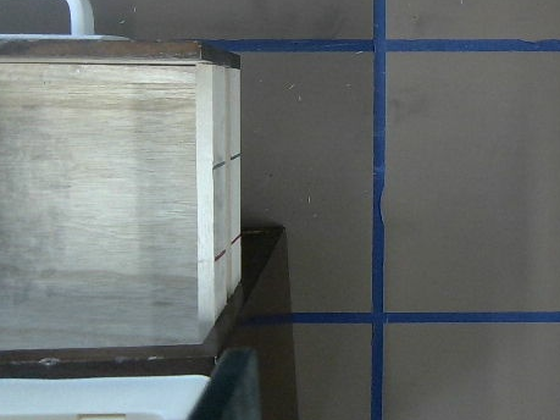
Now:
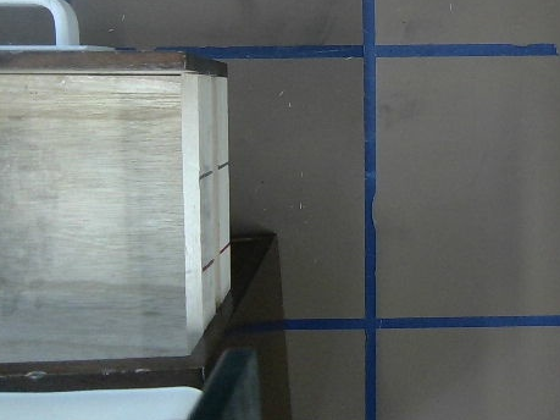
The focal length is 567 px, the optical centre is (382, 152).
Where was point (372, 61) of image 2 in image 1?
[382, 55]
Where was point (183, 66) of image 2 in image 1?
[198, 56]
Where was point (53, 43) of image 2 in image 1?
[68, 32]
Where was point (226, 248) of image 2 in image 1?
[237, 239]
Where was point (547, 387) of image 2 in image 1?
[553, 383]
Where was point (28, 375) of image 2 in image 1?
[41, 362]
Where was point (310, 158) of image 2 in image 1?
[319, 151]
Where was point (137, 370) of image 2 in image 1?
[150, 358]
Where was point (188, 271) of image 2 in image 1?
[201, 261]
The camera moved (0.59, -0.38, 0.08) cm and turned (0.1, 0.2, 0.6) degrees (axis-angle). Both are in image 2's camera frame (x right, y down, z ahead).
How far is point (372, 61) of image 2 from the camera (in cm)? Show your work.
Match in image 1: (382, 55)
Lens distortion: small
Corrected for the turn = (382, 55) rotated by (-0.1, -0.2, -0.6) degrees = (379, 56)
Disparity in x = 379 - 372 = 7 px, too small to triangulate
Depth ~ 46.4 cm
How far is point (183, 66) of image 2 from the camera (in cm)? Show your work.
Match in image 1: (198, 56)
Lens distortion: small
Corrected for the turn = (198, 56) rotated by (-0.1, -0.2, -0.6) degrees = (195, 59)
Disparity in x = 195 - 183 = 12 px
Pixels from centre = 195 - 382 = -187 px
Depth = (focal length * move right - pixels from centre * move ahead) / disparity = (567 * 0.59 - (-187) * 0.08) / 12 = (334.53 - (-14.96)) / 12 = 349.49 / 12 = 29.1 cm
